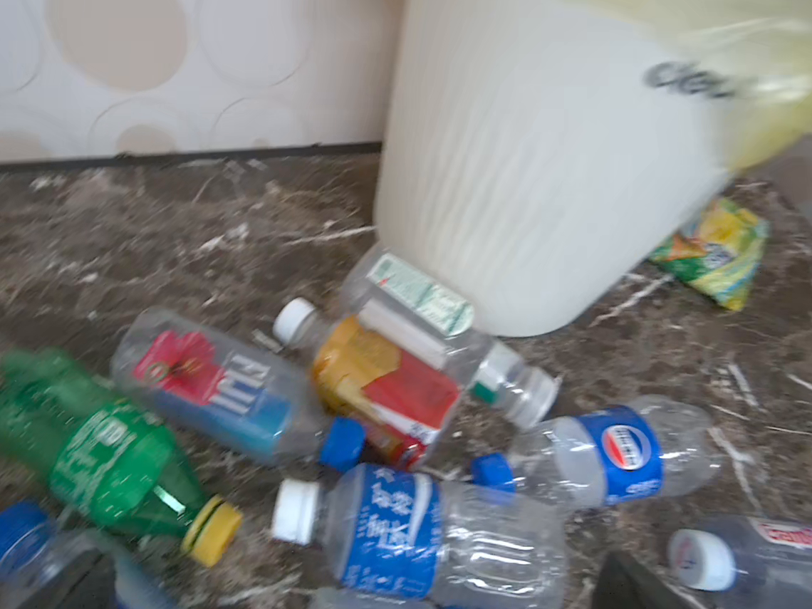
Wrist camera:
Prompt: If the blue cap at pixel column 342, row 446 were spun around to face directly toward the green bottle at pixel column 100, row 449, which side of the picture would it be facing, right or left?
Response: left

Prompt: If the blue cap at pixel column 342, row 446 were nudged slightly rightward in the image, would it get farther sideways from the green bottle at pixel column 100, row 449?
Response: yes

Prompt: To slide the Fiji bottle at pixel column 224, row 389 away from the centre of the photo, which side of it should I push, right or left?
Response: right

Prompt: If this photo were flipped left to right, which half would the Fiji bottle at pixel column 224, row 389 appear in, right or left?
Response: right

